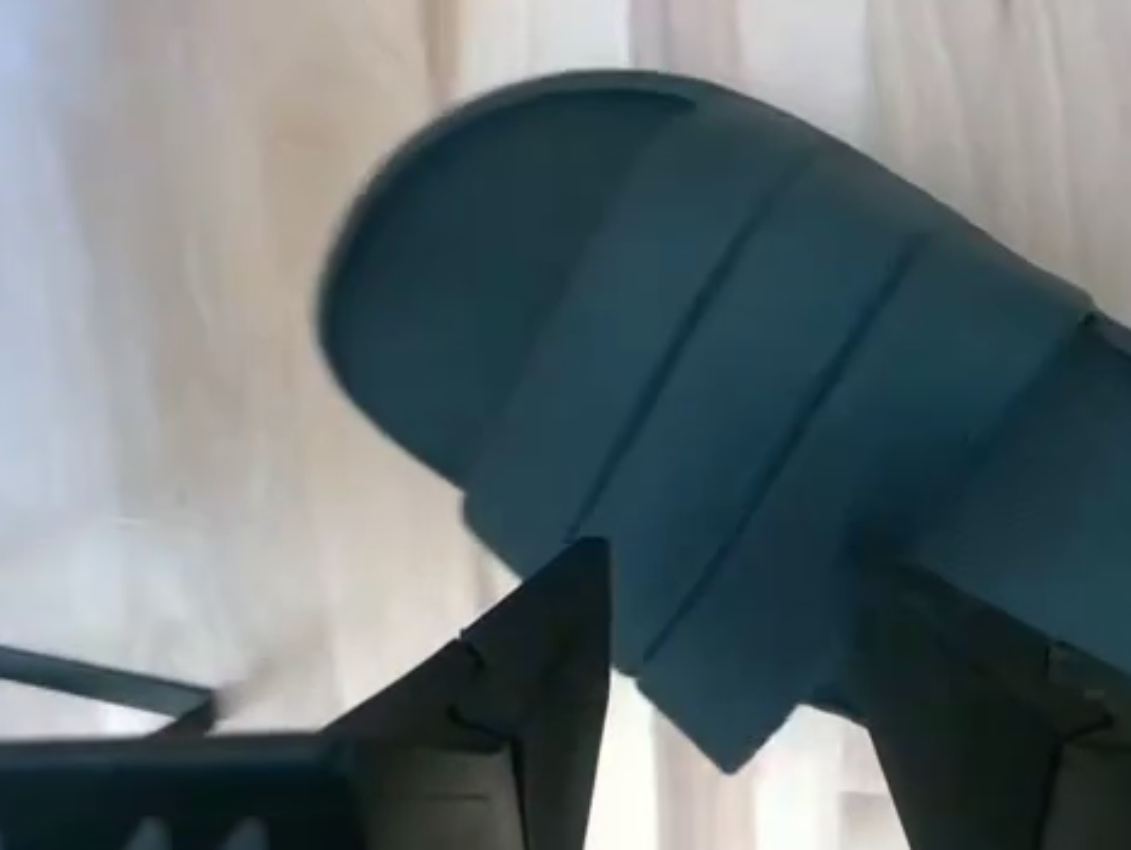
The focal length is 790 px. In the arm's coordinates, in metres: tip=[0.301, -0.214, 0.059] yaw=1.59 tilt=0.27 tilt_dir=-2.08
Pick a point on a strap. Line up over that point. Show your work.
Strap: pixel (780, 486)
Where the gripper would land: (749, 549)
Error right in the image ≈ 0.004 m
Error up in the image ≈ 0.010 m
Image right, in the arm's axes = (cos(yaw), sin(yaw)) = (cos(1.59), sin(1.59)) = (-0.019, 1.000)
Image up, in the arm's axes = (-sin(yaw), cos(yaw)) = (-1.000, -0.019)
Move = error right × image right + error up × image up = 0.004 × (-0.019, 1.000) + 0.010 × (-1.000, -0.019) = (-0.010, 0.004) m
Goal = tip + move = (0.301, -0.214) + (-0.010, 0.004) = (0.291, -0.210) m
Length of the move = √((-0.010)² + 0.004²) = 0.011 m
Lined up already (within 0.02 m)? 0.011 < 0.02, so yes
